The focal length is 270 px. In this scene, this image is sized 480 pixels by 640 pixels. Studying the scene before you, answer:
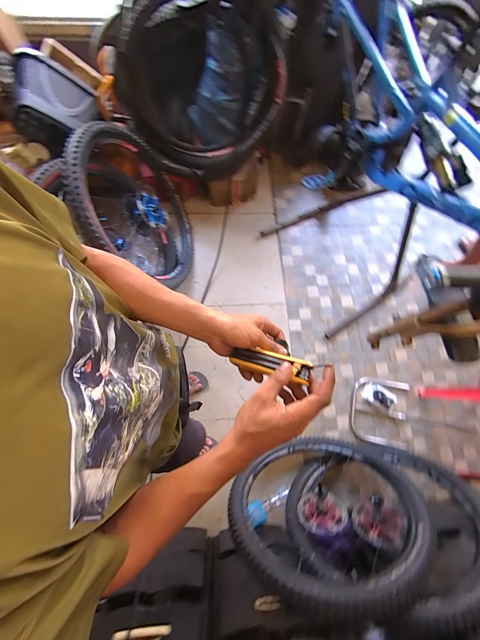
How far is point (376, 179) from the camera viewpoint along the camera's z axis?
0.92 meters

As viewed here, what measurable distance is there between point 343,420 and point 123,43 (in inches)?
78.12

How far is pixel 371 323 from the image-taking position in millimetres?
1554

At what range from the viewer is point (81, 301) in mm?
249

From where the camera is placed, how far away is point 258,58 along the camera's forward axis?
113.8 centimetres

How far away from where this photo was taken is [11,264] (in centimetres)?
19.9

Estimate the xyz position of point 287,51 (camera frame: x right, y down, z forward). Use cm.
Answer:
(20.7, -116.3, 116.7)

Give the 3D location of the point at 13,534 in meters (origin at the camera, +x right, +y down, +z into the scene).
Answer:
(-0.137, 0.130, 0.163)

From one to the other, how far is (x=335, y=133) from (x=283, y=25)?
687 millimetres

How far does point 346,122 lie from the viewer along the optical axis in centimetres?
158.1

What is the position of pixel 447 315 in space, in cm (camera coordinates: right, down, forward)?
(55.5, -1.3, 71.9)

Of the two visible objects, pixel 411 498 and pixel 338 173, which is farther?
pixel 338 173

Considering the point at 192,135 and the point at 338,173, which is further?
the point at 338,173

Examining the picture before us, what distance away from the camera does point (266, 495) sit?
123.6 cm

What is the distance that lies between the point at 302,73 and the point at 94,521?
1.69 m

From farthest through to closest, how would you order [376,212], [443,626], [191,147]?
[376,212] > [191,147] > [443,626]

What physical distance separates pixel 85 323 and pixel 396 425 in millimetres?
1655

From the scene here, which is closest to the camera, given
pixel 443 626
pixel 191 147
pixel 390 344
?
pixel 443 626

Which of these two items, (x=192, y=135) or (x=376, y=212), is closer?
(x=192, y=135)

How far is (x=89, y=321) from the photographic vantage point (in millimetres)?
255

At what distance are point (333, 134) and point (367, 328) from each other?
119.6 cm

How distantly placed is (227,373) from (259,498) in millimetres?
580

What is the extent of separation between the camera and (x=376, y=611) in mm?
685
